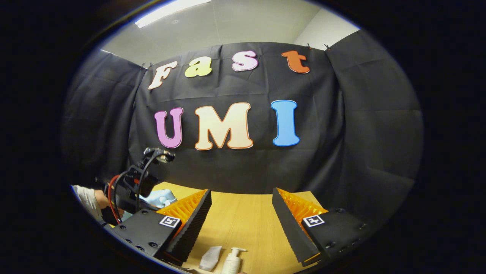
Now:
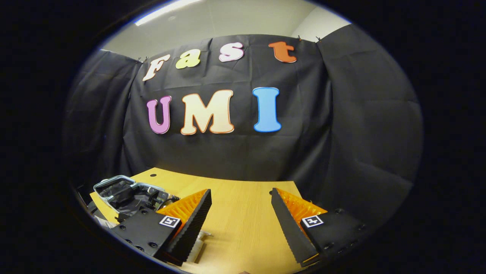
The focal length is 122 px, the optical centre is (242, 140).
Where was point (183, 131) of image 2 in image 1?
[197, 147]
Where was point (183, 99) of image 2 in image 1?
[196, 111]
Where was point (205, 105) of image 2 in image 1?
[222, 119]
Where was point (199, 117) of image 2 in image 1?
[215, 131]
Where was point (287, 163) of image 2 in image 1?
[305, 176]
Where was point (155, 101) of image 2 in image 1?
[163, 112]
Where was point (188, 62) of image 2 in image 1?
[199, 71]
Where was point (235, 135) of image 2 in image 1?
[254, 150]
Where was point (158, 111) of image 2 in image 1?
[168, 123]
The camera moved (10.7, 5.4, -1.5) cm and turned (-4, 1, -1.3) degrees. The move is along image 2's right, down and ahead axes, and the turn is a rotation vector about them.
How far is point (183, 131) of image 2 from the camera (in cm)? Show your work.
In image 1: (197, 147)
Lens distortion: too large to triangulate
Depth by eye: about 81.0 cm
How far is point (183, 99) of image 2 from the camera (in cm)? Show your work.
In image 1: (196, 111)
Lens distortion: too large to triangulate
Depth by eye: about 78.5 cm
